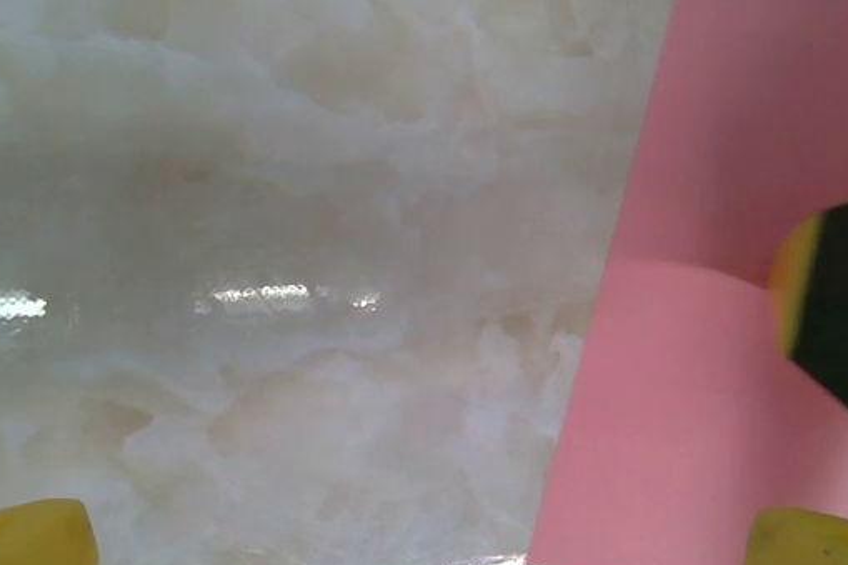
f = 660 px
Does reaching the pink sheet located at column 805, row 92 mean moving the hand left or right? Right
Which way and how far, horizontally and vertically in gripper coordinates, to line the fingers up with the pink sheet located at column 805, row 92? Right 12.3 cm and up 4.0 cm
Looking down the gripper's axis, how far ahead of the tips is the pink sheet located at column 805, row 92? 14.8 cm
